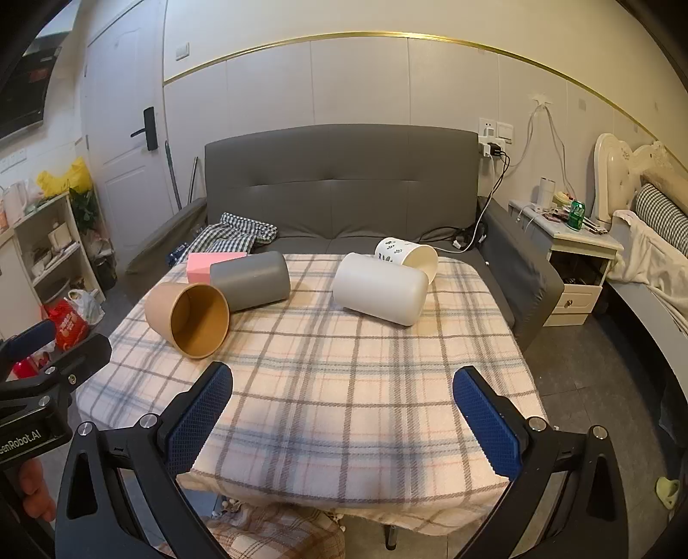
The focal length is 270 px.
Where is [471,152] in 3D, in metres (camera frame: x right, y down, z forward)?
(0.489, -0.525, 0.838)

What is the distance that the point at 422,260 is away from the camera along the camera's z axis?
0.360 m

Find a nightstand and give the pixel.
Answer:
(572, 250)

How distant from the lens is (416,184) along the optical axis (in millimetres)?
919

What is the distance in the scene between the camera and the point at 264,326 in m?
0.328

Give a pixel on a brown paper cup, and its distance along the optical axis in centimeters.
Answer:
[187,319], 32.6 centimeters

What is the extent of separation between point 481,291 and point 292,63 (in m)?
1.108

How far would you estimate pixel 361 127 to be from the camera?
0.863m

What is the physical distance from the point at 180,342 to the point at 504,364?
40.2cm

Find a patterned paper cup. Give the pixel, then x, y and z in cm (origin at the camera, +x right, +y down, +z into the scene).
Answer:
(406, 257), at (8.3, -4.2, 34.4)

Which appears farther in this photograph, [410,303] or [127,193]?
[127,193]

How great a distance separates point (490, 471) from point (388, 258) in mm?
298

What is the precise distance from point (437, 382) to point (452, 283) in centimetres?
19.6

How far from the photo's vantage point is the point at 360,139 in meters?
0.879

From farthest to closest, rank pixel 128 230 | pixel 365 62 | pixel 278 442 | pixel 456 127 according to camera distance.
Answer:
pixel 128 230
pixel 456 127
pixel 365 62
pixel 278 442

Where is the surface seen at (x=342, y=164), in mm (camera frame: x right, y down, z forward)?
(-8, -470, 927)

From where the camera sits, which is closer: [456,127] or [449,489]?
[449,489]

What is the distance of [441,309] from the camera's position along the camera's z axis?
34.4cm

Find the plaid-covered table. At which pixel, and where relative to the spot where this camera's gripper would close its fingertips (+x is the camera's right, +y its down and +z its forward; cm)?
(344, 387), offset (-0.1, 6.1, 12.1)

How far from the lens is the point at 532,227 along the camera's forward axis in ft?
2.760

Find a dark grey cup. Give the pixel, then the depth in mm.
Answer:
(252, 280), 325 mm

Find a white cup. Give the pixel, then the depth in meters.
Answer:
(381, 288), 0.298 meters

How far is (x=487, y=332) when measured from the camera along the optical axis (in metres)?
0.301
